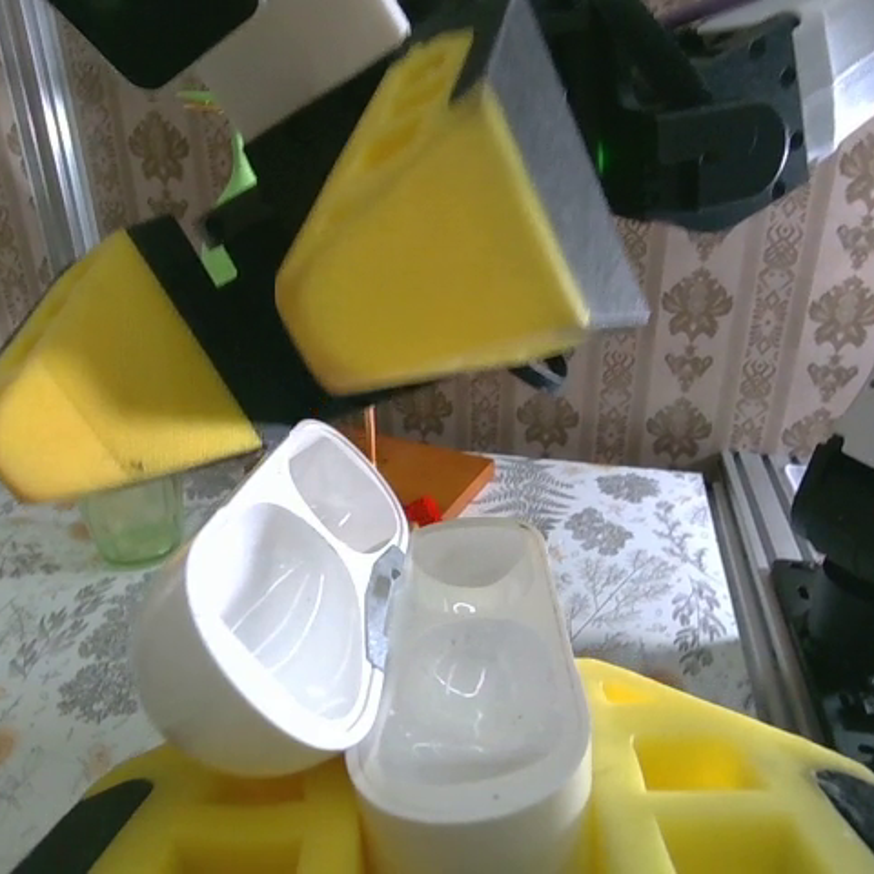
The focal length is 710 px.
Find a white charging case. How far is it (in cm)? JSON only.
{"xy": [312, 632], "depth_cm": 6.8}
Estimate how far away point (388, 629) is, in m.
0.08
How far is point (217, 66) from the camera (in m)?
0.15
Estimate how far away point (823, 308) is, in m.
0.68
